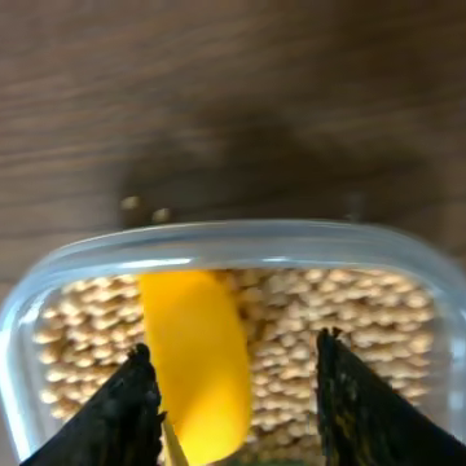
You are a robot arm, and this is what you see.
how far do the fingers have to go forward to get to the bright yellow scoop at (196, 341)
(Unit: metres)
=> about 0.028 m
